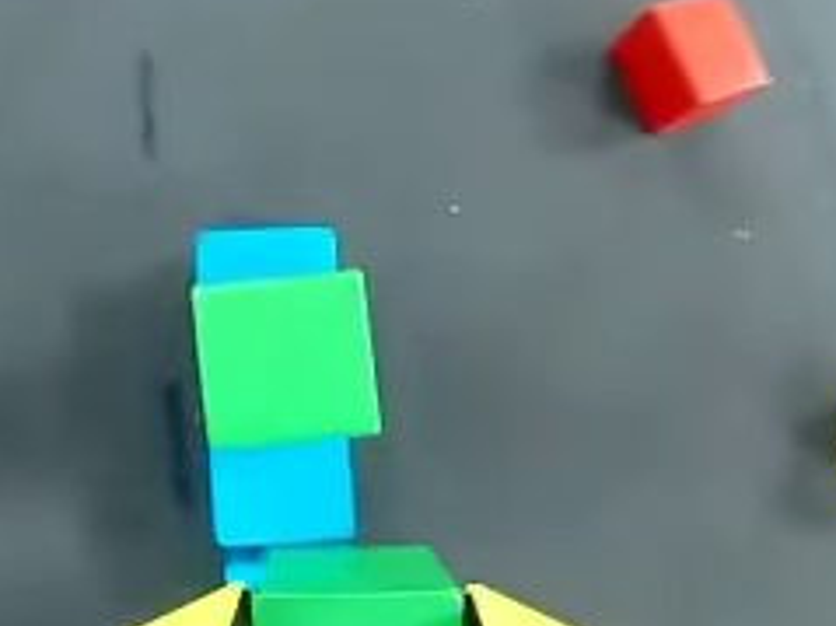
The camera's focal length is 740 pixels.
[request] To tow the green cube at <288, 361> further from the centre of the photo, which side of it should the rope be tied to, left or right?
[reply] left
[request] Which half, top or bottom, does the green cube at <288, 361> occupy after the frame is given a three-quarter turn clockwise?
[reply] bottom
